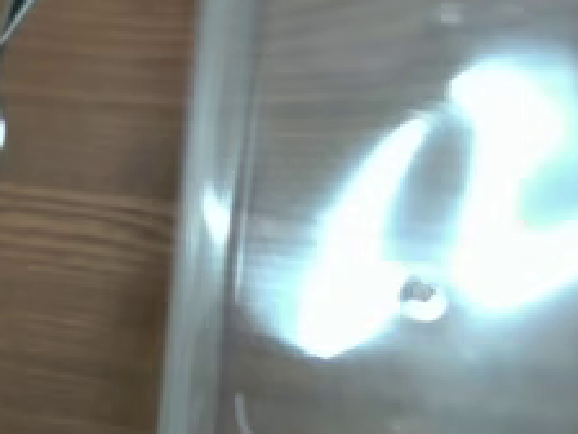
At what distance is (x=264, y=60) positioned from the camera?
14.26 inches

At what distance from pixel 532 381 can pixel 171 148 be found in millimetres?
177

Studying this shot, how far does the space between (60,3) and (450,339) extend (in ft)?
0.726

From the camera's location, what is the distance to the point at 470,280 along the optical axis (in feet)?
1.167

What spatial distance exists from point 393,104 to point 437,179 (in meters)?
0.036

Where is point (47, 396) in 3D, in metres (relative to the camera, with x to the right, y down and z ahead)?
(-0.103, 0.076, 0.348)

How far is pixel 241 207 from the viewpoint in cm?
35.7

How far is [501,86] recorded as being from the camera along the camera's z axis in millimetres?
363

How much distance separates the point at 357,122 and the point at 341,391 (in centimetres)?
11.2

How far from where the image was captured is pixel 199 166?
358 millimetres

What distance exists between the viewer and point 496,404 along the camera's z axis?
352 mm

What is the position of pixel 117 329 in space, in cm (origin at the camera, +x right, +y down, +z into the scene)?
(-7.3, 4.7, 35.1)

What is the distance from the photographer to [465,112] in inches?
14.23

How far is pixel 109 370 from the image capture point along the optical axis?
13.77 inches

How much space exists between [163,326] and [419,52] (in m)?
0.159

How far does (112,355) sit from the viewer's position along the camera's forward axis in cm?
35.0

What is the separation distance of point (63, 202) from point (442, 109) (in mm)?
167

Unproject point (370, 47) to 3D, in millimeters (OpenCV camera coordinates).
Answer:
(34, -73, 363)
